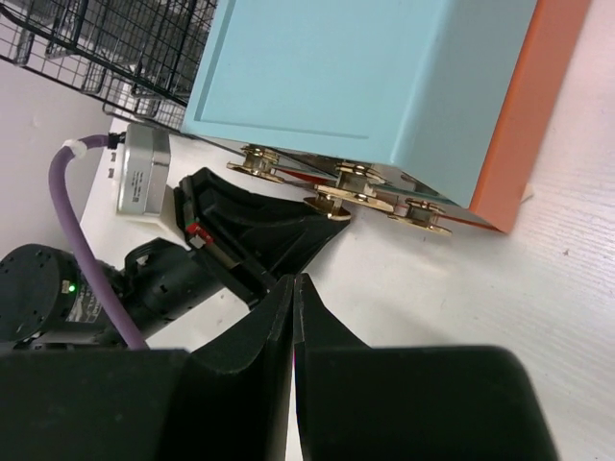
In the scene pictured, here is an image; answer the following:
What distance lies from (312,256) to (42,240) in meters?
0.828

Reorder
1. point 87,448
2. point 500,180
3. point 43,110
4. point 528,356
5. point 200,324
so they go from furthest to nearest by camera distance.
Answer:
point 43,110 > point 200,324 > point 528,356 > point 500,180 > point 87,448

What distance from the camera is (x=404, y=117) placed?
0.130 m

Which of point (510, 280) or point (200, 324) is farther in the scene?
point (200, 324)

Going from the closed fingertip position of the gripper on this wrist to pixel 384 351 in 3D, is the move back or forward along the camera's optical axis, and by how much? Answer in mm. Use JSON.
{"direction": "back", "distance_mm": 115}

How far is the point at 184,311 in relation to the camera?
11.49 inches

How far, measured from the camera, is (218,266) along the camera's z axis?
25.9 cm

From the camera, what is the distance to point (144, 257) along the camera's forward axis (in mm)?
282

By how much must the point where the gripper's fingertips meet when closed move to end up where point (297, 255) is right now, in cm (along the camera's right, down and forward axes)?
(-0.4, -0.1, 15.6)

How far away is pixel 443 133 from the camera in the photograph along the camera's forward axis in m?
0.145

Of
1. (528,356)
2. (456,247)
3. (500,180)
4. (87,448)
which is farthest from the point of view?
(456,247)

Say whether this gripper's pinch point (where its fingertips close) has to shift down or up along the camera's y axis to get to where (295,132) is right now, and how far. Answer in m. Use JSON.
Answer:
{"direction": "up", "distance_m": 0.064}

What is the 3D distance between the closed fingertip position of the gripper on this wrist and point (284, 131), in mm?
70

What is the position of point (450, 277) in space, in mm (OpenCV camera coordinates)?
(96, 30, 259)

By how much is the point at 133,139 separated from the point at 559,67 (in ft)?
0.804

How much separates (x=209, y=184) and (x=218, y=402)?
0.238 meters

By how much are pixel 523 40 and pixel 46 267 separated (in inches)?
10.92

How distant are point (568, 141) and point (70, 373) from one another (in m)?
0.269

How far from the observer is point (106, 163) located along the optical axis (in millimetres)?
747

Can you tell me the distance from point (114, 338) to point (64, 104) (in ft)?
2.458

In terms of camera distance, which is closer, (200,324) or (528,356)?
(528,356)

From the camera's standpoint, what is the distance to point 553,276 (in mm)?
219

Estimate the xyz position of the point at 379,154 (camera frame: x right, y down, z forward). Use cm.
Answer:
(2.5, -2.8, 13.4)

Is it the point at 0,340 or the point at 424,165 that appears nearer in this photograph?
the point at 424,165

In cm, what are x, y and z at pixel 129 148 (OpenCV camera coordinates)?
(-9.7, -4.6, 20.3)

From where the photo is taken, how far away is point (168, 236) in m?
0.240

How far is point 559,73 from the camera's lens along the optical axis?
0.219 meters
